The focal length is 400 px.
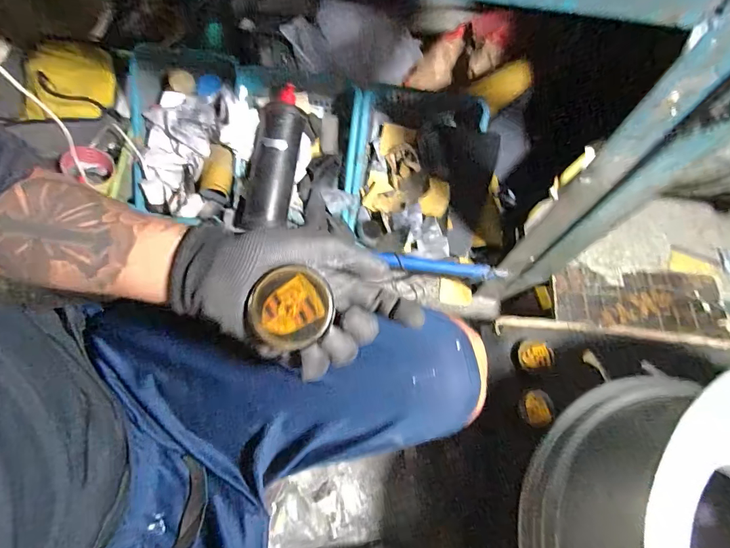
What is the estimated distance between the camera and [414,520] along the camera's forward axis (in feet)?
2.374

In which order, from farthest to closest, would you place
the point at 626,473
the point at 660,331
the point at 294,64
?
the point at 294,64 → the point at 660,331 → the point at 626,473

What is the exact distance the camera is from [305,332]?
0.273 meters

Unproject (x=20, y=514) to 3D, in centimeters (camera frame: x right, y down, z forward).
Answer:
(-24.2, 16.8, 28.1)

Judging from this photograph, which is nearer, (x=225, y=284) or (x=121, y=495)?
(x=225, y=284)

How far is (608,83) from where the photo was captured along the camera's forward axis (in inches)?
28.79

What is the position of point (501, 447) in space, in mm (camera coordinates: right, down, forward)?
(247, 312, 724)

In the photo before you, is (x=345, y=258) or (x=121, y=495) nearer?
(x=345, y=258)

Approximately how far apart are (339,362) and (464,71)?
0.974m

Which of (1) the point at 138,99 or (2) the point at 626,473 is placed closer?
(2) the point at 626,473

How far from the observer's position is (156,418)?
0.398 m

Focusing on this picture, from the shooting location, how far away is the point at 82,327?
0.445 m

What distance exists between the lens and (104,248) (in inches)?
11.74

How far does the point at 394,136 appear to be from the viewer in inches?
31.04

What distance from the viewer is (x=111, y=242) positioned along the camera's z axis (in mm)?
298

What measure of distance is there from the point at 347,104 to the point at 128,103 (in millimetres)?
449

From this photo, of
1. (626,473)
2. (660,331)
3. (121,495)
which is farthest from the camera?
(660,331)

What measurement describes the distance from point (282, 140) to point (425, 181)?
276 millimetres

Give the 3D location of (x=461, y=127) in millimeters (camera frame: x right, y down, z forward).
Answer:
(178, -269, 739)

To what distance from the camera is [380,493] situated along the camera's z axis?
29.86 inches

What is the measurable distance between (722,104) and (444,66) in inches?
32.15

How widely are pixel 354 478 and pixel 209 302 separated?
621 millimetres

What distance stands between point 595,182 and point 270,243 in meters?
0.408
